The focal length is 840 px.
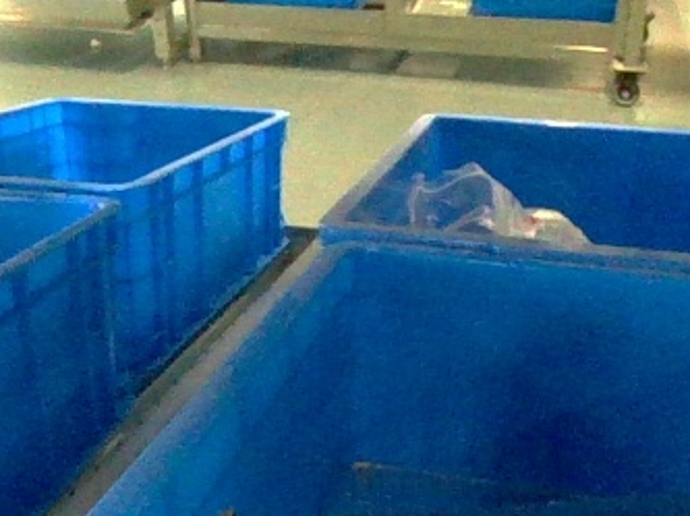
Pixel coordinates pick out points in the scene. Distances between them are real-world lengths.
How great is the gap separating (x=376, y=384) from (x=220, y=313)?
33.1 centimetres

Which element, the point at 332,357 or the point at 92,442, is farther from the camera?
the point at 92,442

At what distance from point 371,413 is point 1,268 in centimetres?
24.2

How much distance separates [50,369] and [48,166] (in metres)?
0.58

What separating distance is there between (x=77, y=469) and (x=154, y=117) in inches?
22.59

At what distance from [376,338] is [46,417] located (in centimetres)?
21.1

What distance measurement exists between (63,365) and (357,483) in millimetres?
204

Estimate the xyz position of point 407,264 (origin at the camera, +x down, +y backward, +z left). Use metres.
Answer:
(0.004, -0.510, -0.038)

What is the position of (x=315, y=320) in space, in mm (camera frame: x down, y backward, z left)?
(34, -448, 16)

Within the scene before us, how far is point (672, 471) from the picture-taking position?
19.81 inches

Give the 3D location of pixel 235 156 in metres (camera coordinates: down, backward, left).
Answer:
(-0.099, -0.846, 0.109)

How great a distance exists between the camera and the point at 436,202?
30.51 inches

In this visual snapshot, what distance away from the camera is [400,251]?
20.06 inches

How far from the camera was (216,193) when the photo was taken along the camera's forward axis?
0.81 meters

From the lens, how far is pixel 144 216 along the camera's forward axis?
2.180 feet

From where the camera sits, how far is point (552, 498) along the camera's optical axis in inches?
20.63

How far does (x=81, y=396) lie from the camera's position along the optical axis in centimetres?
55.4

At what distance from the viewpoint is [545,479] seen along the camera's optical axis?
20.70 inches

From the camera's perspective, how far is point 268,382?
374 millimetres
